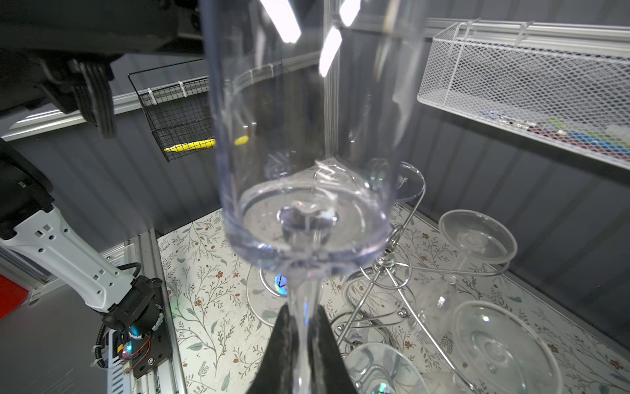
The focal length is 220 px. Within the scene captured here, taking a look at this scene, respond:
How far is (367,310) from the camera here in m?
0.51

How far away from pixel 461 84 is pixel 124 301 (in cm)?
72.5

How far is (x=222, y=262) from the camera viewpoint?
626 mm

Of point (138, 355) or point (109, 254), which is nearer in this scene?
point (138, 355)

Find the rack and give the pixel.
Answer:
(388, 252)

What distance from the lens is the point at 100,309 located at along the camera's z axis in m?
0.39

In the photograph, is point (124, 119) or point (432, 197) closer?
point (124, 119)

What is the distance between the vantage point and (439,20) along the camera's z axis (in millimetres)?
475

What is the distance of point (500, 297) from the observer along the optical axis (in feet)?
1.67

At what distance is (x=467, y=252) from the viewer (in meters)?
0.23

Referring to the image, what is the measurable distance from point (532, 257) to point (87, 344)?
41.04 inches

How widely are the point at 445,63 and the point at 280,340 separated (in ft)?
1.62

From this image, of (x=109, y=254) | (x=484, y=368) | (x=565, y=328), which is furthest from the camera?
(x=109, y=254)

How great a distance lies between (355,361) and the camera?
0.569 feet

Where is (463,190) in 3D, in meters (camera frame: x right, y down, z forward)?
(0.429, -0.004, 0.590)

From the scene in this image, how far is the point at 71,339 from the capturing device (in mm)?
509

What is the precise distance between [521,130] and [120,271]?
2.368 ft

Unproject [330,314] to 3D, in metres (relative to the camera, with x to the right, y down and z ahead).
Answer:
(0.062, 0.263, 0.505)
